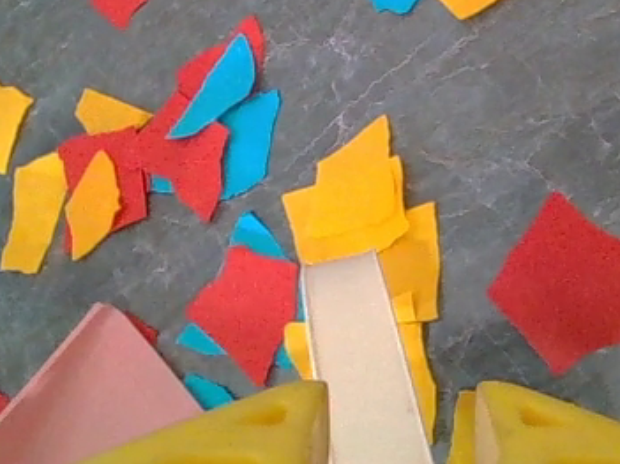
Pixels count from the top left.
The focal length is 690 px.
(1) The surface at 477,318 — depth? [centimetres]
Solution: 28 cm
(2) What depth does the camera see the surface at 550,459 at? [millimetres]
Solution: 71 mm
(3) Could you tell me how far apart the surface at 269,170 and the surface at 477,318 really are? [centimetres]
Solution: 13 cm
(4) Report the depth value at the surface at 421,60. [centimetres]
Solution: 32 cm
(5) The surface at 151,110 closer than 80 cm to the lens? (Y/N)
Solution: Y
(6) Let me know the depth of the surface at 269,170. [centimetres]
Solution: 35 cm
